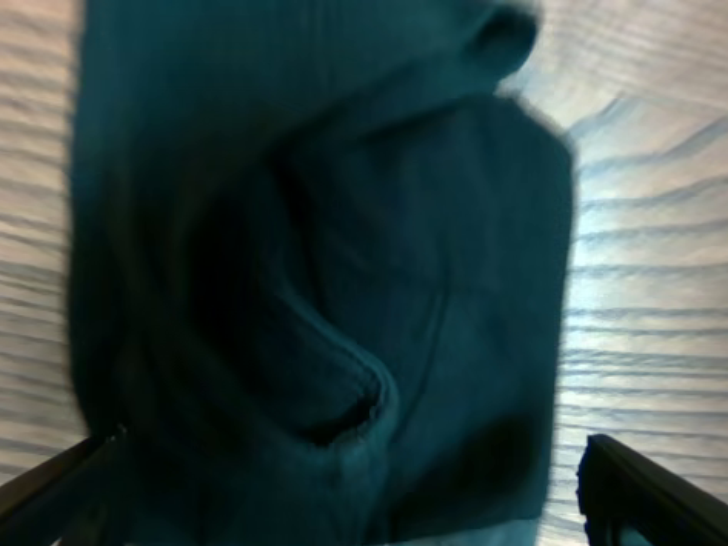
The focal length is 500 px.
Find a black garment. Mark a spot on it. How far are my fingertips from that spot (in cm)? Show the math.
Where the fingertips would meet: at (355, 456), depth ≈ 9.5 cm
Black garment: at (317, 262), depth ≈ 12.9 cm
Forward = object depth − fingertip depth = 12.9 − 9.5 = 3.4 cm
Right of the fingertips ≈ -1.0 cm
Down from the fingertips ≈ -3.8 cm
Straight-line distance = √(forward² + right² + down²) = √(3.4² + (-1.0)² + (-3.8)²) = 5.2 cm
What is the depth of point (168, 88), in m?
0.13
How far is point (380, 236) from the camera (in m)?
0.13
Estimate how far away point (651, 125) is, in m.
0.14
